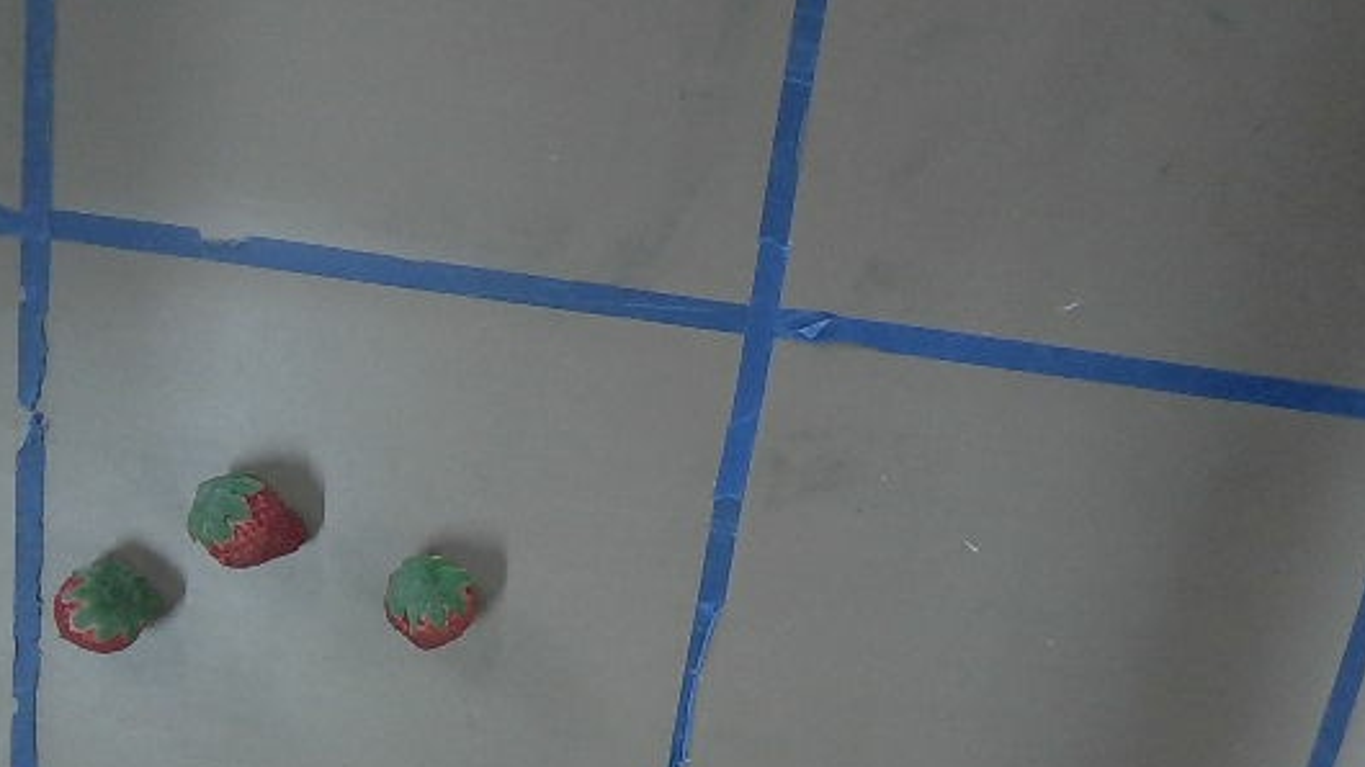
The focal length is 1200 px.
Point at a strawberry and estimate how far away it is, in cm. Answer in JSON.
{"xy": [243, 521], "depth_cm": 38.9}
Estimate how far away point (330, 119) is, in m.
0.385
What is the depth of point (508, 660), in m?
0.434
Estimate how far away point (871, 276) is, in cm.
39.7
